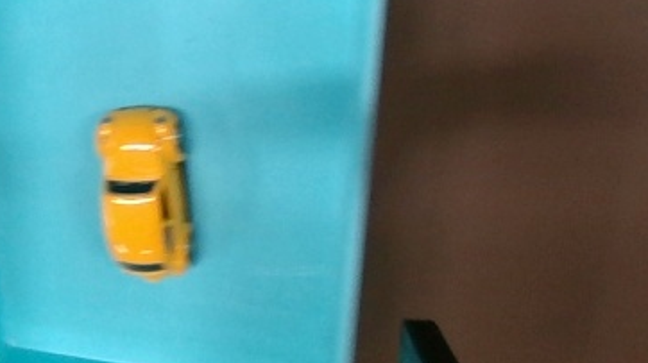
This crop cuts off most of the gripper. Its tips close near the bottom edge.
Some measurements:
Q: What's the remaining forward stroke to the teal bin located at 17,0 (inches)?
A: 9.8 in
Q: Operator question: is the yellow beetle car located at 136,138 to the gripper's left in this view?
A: Yes
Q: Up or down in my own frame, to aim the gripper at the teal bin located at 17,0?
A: Up
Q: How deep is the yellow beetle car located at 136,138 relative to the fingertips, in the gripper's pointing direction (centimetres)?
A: 22.1 cm
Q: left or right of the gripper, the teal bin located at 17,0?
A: Left
